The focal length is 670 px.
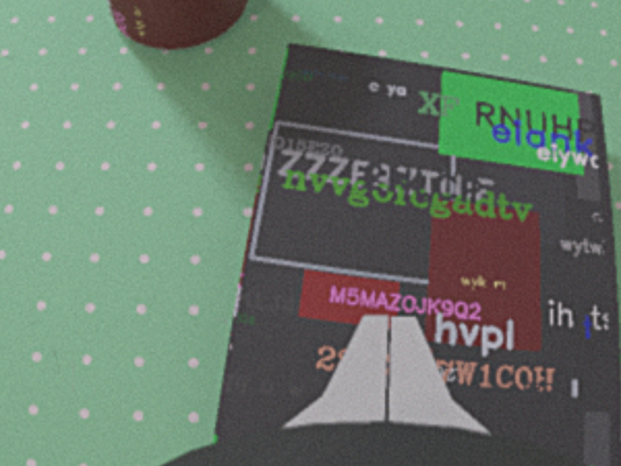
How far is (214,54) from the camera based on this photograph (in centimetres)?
28.4

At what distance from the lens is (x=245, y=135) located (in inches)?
10.59

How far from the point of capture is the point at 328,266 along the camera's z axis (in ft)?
0.729

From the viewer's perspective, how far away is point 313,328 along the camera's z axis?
0.214m

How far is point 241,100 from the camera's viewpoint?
0.904 feet

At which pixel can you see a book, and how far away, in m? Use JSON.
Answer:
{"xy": [435, 243], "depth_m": 0.227}

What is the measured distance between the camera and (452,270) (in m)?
0.223
